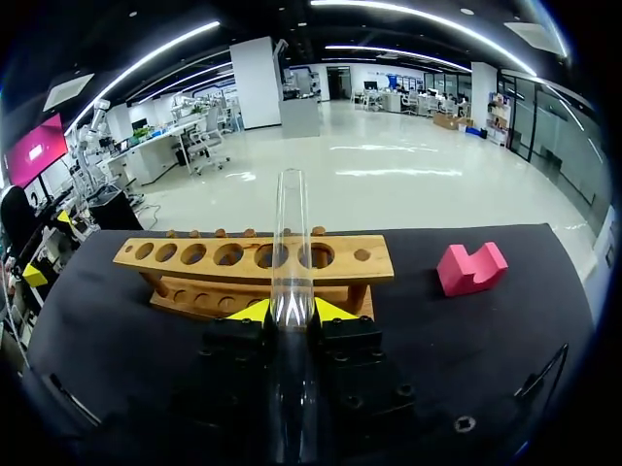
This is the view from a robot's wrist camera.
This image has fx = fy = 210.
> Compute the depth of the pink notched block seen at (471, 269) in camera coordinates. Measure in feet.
0.5 feet
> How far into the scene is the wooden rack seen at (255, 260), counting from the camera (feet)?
0.4 feet
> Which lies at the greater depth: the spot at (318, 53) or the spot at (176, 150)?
The spot at (318, 53)
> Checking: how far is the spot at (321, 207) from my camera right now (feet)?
5.9 feet
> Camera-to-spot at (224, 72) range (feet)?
14.2 feet
